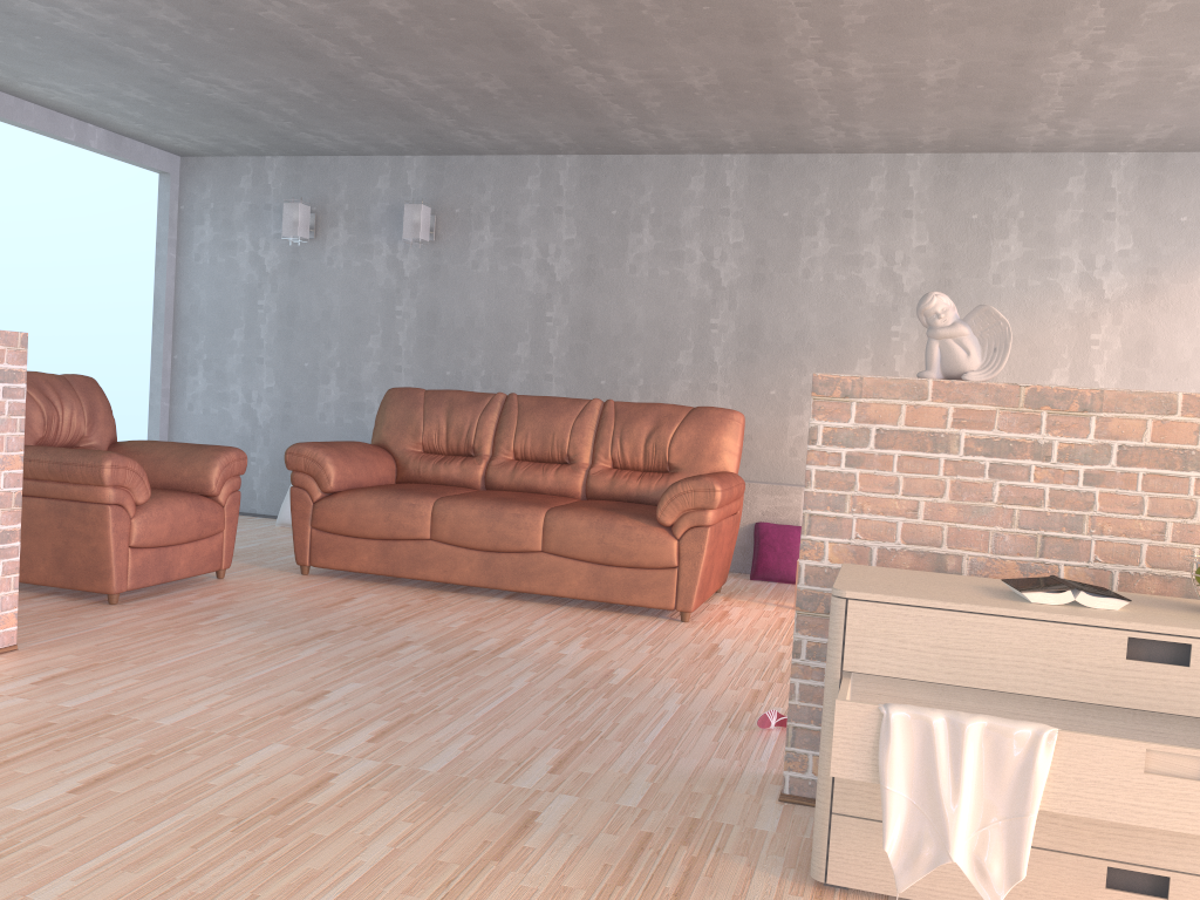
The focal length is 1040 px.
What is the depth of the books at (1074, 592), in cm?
210.9
